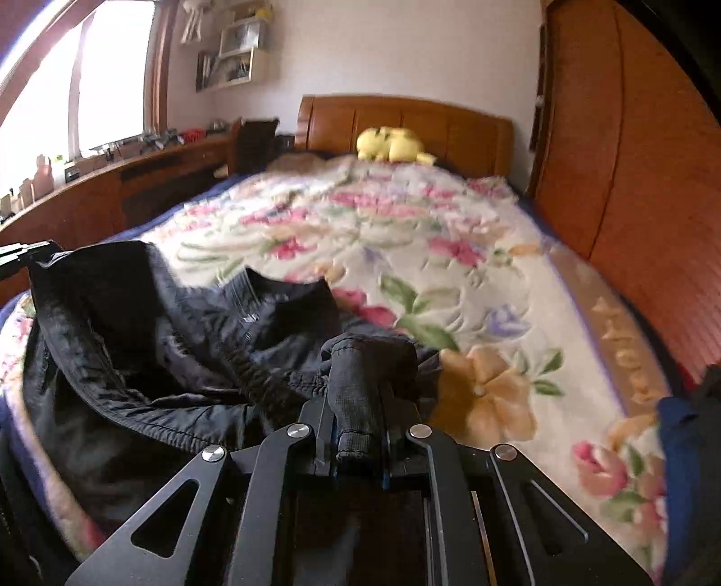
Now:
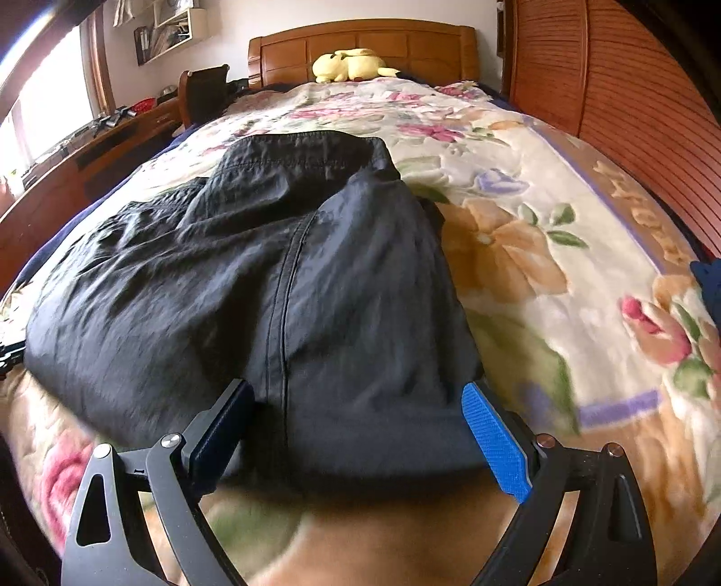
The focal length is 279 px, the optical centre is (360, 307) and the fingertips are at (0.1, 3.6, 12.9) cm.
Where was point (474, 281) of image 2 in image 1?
[462, 426]
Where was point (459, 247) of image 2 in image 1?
[455, 397]
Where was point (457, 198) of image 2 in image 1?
[466, 345]
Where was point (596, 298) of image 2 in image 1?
[555, 444]
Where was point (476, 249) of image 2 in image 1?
[469, 400]
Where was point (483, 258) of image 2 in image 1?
[474, 408]
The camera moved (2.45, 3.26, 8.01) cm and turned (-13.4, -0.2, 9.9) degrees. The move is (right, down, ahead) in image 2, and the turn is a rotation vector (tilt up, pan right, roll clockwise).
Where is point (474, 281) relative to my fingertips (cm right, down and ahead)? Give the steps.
Match in image 1: (462, 426)
Lens distortion: too large to triangulate
Depth by eye ≈ 20.5 cm
Right of the camera ≈ 8.9 cm
Down from the camera ≈ -2.0 cm
From the fingertips = (right, down, depth) − fingertips = (8.9, -2.0, 20.5) − (0.1, 3.6, 12.9) = (8.8, -5.6, 7.6) cm
Would closing now pinch that exact spot? no
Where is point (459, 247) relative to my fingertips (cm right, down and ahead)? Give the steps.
Match in image 1: (455, 397)
Lens distortion: too large to triangulate
Depth by eye ≈ 23.2 cm
Right of the camera ≈ 8.8 cm
Down from the camera ≈ -5.3 cm
From the fingertips = (right, down, depth) − fingertips = (8.8, -5.3, 23.2) − (0.1, 3.6, 12.9) = (8.7, -8.9, 10.3) cm
Would closing now pinch that exact spot? no
